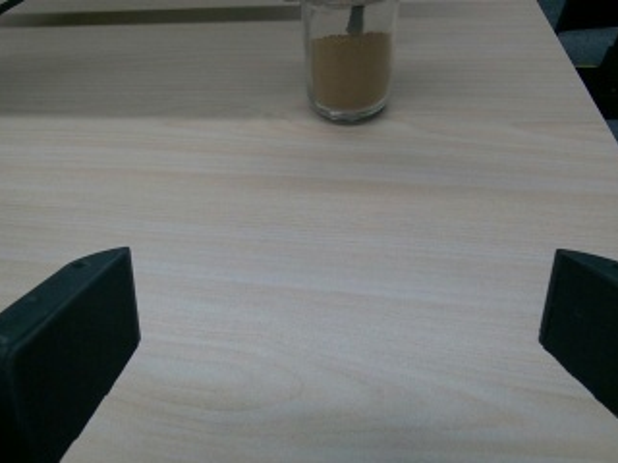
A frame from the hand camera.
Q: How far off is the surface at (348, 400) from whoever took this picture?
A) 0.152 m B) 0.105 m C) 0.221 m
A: A
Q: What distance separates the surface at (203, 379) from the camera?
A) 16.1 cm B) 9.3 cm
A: A
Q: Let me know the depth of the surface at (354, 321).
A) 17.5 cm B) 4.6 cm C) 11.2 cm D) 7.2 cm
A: A
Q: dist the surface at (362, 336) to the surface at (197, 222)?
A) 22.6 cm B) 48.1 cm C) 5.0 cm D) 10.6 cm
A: D
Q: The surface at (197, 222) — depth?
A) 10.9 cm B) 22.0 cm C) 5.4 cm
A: B
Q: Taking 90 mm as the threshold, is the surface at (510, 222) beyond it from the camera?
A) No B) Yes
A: B
